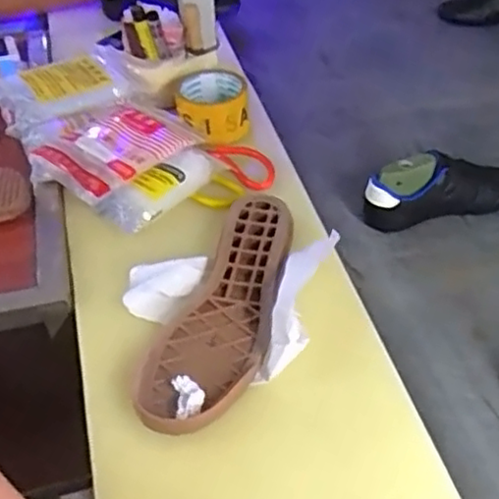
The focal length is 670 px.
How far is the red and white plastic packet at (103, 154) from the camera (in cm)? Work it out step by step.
Edge pixels: (39, 181), (163, 110)
True size: about 16.9 cm
Apparent size = sqrt((163 - 39)^2 + (181 - 110)^2) = 143 px
Distance from the camera = focal length * true size / apparent size = 670 * 16.9 / 143 = 79.2 cm
